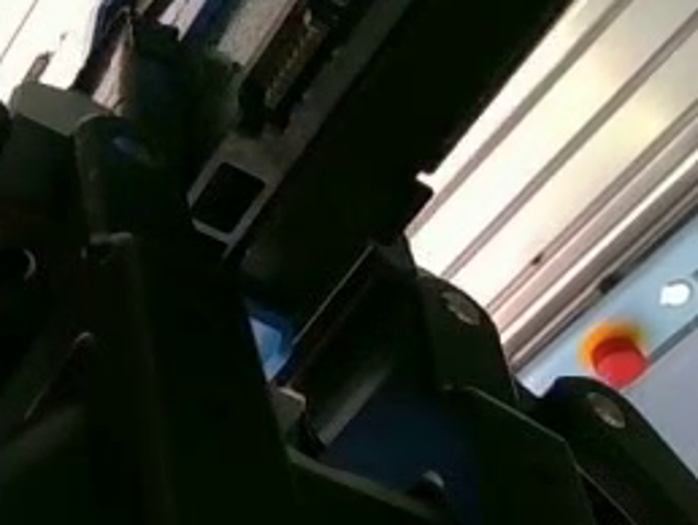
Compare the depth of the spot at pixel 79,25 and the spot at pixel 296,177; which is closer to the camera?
spot at pixel 296,177
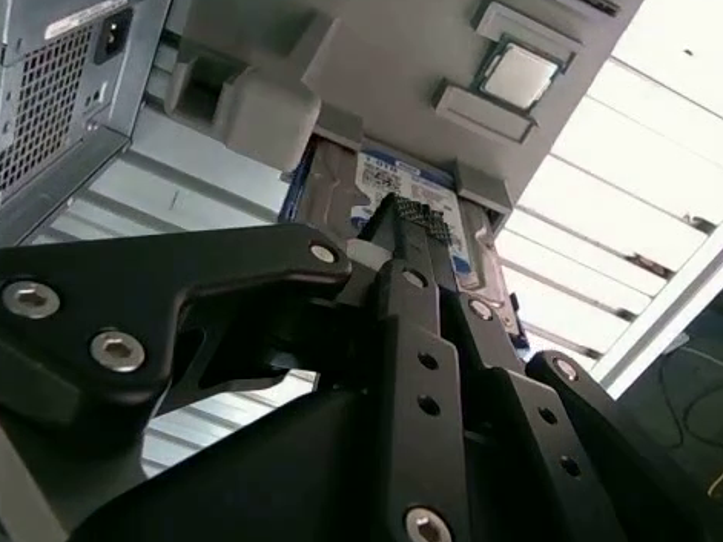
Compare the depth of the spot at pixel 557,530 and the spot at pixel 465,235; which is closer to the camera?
spot at pixel 557,530
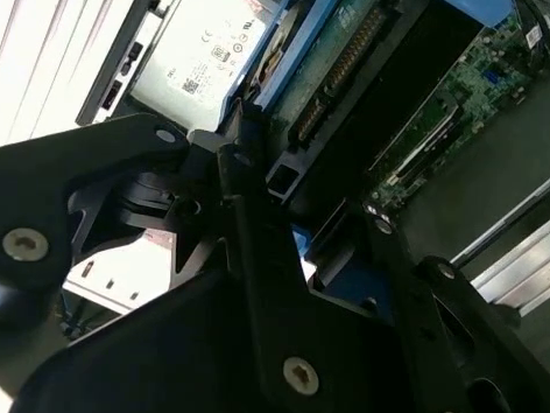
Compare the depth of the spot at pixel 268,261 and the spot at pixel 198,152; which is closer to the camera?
spot at pixel 268,261
